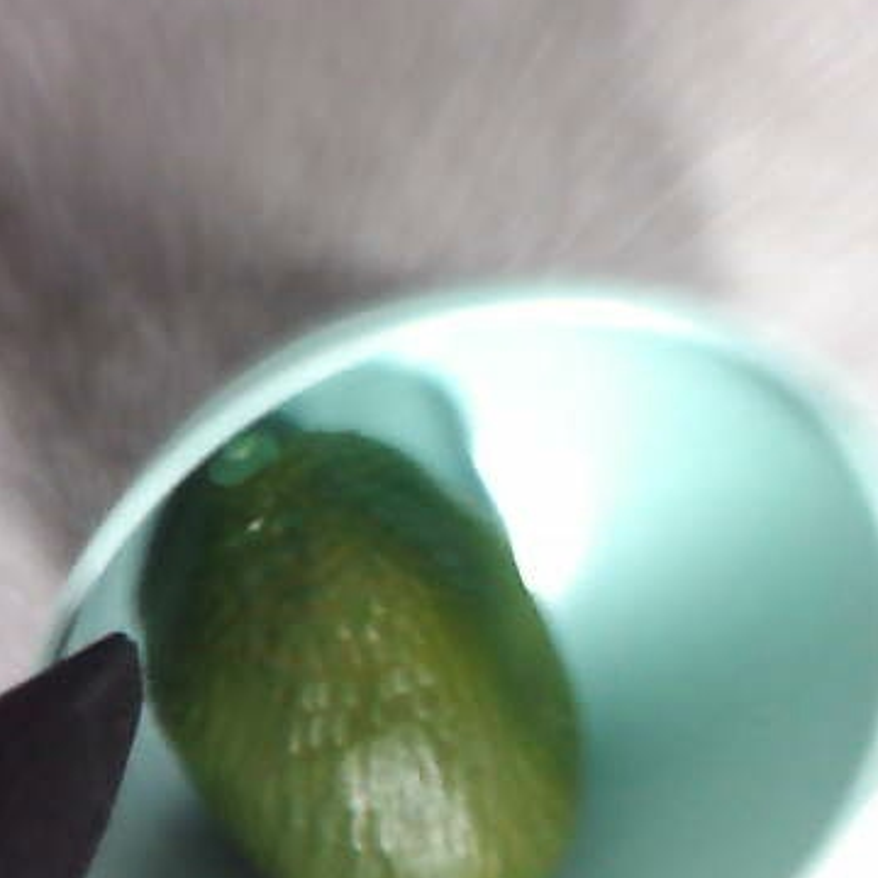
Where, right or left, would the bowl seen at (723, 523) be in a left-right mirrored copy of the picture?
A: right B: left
B: left
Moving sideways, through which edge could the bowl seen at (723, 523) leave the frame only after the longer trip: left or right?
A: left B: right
A: left
